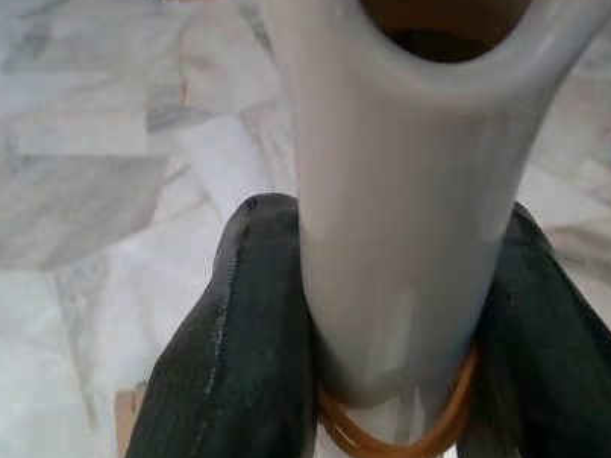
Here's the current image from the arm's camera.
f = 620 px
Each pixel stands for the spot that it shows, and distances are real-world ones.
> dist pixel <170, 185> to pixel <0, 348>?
15.7in
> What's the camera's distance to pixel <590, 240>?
39.7in
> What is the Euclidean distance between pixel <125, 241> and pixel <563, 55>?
44.0in
